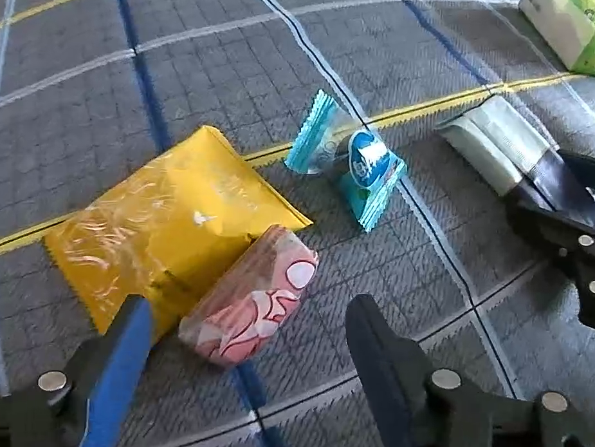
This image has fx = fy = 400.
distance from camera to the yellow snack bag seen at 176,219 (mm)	151
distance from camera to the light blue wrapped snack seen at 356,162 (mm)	160
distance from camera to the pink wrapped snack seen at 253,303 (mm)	122
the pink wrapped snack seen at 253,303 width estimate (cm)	2.5
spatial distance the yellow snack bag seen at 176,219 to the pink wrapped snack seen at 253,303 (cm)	4.8
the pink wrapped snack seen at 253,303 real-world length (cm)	5.0
